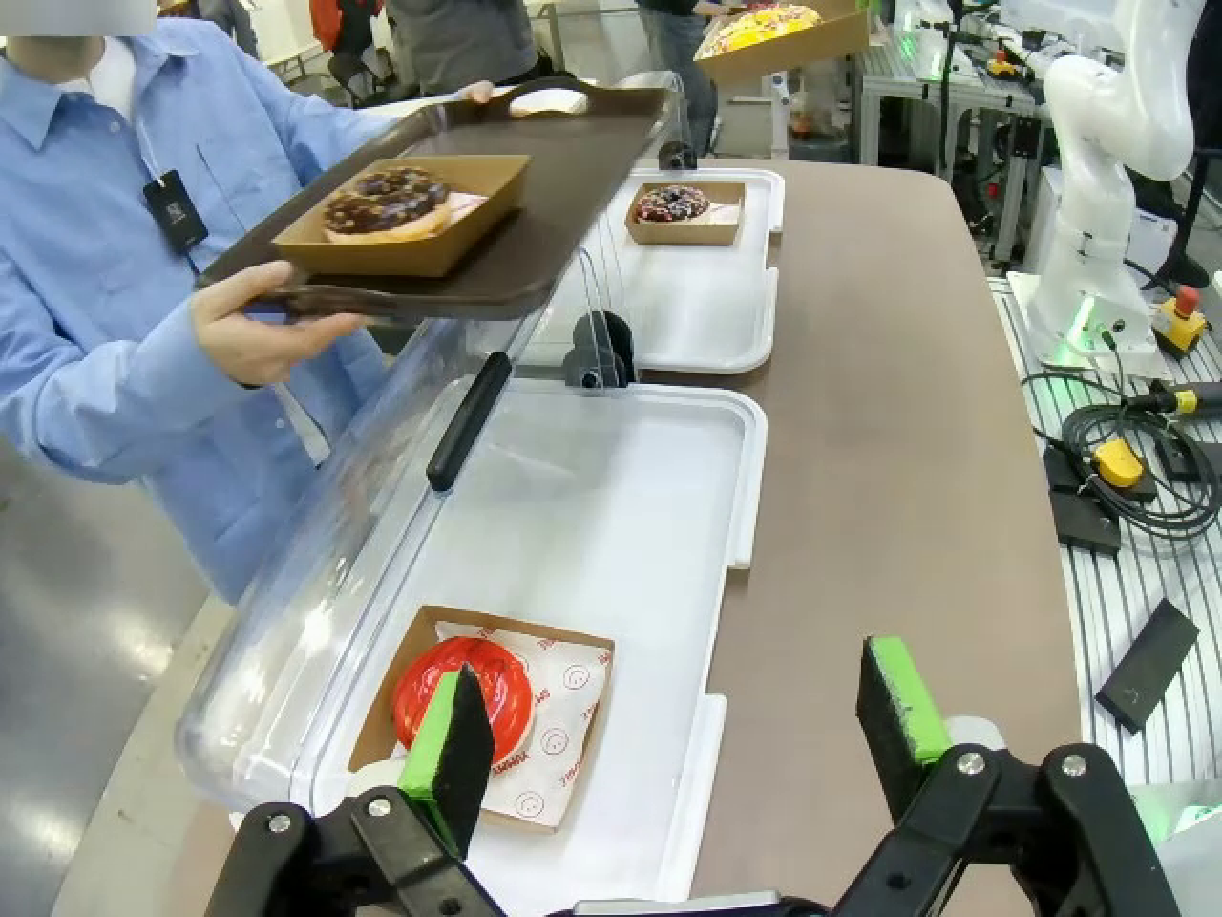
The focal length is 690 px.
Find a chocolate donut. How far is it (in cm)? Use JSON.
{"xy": [676, 201], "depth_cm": 82.9}
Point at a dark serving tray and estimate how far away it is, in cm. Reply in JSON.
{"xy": [583, 153], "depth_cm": 52.0}
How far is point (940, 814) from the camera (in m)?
0.087
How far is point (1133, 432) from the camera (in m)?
0.708
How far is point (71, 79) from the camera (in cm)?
37.3
